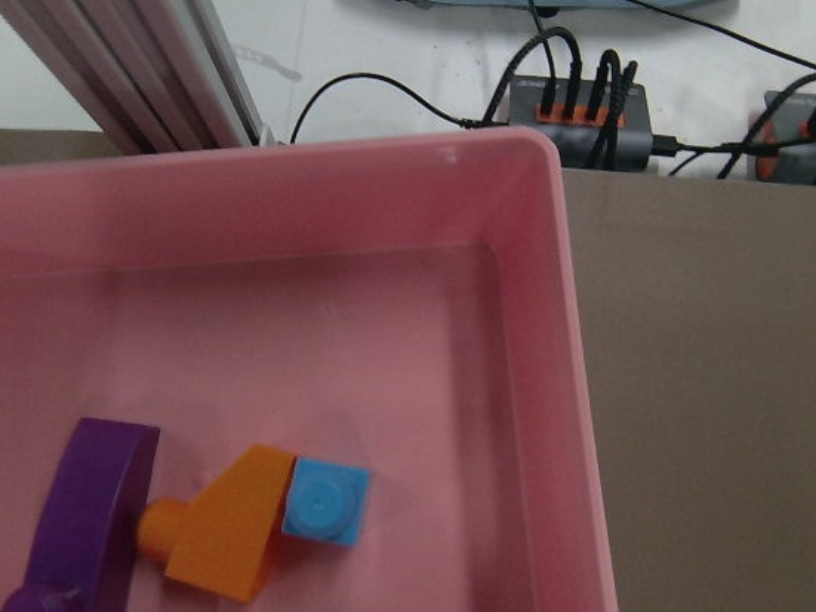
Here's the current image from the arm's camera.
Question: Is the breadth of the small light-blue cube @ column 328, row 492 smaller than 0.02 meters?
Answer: No.

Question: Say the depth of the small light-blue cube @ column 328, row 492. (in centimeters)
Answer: 27.8

